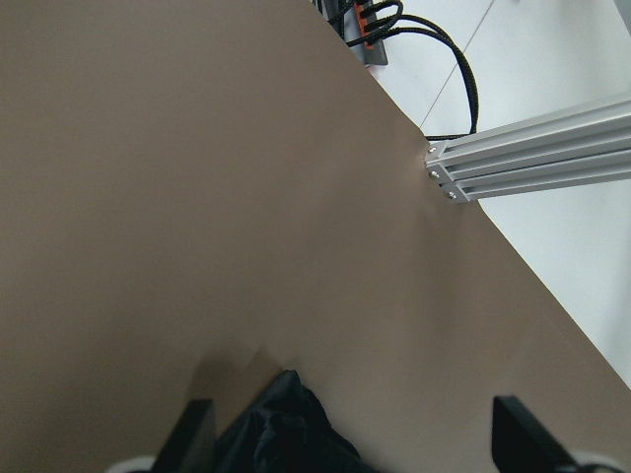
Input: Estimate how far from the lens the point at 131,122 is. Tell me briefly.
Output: Estimated at 311 millimetres.
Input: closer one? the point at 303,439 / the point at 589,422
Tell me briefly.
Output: The point at 303,439 is nearer.
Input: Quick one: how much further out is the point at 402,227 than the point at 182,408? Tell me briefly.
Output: Close to 123 millimetres.
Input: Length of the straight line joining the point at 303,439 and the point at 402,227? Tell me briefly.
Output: It's about 205 millimetres.
